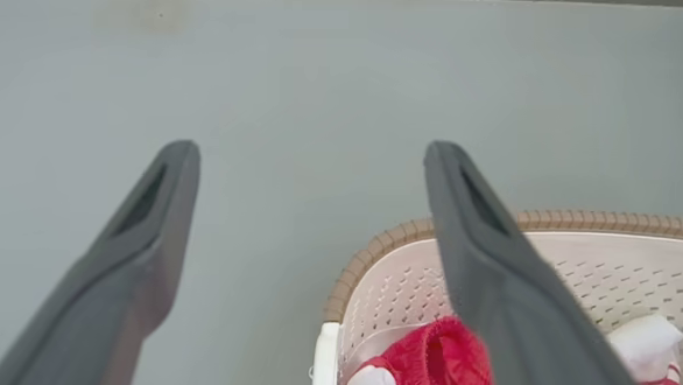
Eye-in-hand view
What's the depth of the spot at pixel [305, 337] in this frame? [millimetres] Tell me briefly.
The spot at pixel [305, 337] has a depth from the camera of 402 millimetres.
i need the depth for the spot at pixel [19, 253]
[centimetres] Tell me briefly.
The distance between the lens and the spot at pixel [19, 253] is 40 centimetres.
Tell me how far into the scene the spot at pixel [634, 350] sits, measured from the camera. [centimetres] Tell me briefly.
The depth of the spot at pixel [634, 350] is 37 centimetres.
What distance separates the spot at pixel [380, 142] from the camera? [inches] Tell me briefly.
The spot at pixel [380, 142] sits 19 inches from the camera.
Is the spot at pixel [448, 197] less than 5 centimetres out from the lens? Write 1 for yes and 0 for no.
0
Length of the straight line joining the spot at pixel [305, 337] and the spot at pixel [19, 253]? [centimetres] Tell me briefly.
Going straight from the spot at pixel [305, 337] to the spot at pixel [19, 253] covers 21 centimetres.
